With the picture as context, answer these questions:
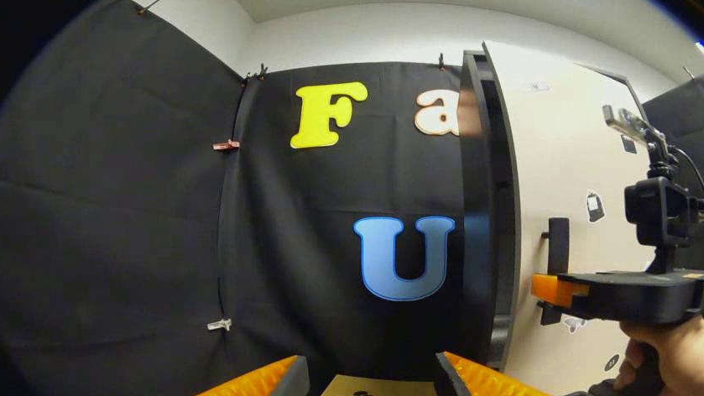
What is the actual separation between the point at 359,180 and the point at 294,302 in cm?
49.6

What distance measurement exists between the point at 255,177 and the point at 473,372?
0.882 meters

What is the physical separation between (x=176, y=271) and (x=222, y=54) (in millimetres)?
1048

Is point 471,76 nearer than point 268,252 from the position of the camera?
Yes

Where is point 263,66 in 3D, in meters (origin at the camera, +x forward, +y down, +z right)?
(1.013, -0.668, -0.394)

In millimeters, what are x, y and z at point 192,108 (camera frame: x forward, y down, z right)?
(715, -343, -512)

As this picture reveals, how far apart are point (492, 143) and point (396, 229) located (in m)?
0.489

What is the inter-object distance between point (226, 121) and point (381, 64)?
0.624 metres

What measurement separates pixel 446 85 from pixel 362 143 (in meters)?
0.411

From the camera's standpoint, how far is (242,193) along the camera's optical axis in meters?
0.866

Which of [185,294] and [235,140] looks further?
[235,140]

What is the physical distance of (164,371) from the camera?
1.460 ft

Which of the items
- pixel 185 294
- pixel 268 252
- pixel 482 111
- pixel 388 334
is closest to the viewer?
pixel 482 111

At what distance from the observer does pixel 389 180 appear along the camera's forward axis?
82.3 centimetres

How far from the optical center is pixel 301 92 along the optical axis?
37.04 inches

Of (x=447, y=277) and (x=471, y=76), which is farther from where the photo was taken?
(x=447, y=277)

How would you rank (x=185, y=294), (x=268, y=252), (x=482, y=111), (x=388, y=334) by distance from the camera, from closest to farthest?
(x=482, y=111), (x=185, y=294), (x=388, y=334), (x=268, y=252)

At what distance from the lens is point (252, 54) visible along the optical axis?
1075 millimetres

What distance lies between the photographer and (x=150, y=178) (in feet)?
1.865

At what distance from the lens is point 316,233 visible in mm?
835

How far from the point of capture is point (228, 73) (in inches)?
34.34

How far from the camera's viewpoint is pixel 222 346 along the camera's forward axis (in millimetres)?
702

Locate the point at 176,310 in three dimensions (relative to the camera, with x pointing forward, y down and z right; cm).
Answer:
(57.7, 33.3, -50.5)
